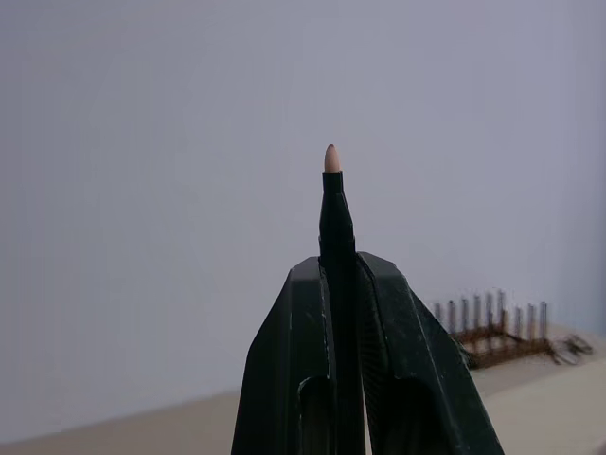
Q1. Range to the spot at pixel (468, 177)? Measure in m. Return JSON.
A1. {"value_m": 0.796}

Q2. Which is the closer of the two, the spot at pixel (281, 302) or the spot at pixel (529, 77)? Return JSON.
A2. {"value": "spot at pixel (281, 302)"}

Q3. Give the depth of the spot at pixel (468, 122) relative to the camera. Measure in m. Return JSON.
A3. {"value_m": 0.788}

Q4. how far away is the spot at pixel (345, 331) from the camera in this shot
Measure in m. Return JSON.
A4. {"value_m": 0.087}

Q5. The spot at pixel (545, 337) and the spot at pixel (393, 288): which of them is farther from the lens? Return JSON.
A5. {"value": "spot at pixel (545, 337)"}

